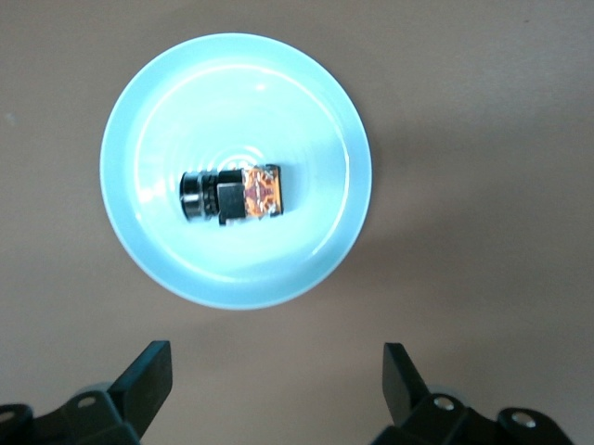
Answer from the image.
Input: Would you mind estimating how wide the light blue plate is in metres? Number only.
Output: 0.185
Input: I want to know how far the light blue plate is from the camera. Answer in metres. Number only.
Output: 0.250
